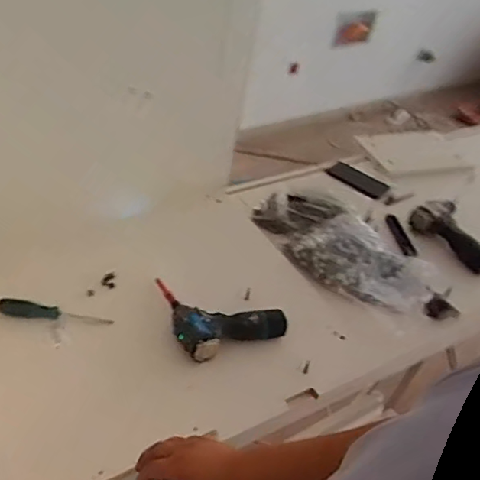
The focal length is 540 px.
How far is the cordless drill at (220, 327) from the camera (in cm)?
104.2
